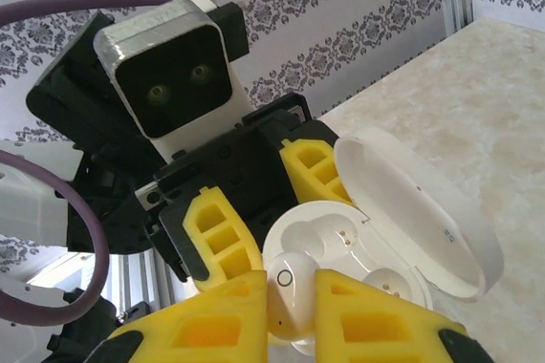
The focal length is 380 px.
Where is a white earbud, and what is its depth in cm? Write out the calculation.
Pixel: (291, 271)
Endpoints: (293, 252), (293, 340)
Apparent size = 340 - 252 = 88 px
Real size ≈ 2.0 cm
Distance = focal length × real size / apparent size = 380 × 2.0 / 88 = 8.6 cm
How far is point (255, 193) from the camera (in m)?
0.18
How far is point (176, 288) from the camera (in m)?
0.55
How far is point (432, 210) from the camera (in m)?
0.09
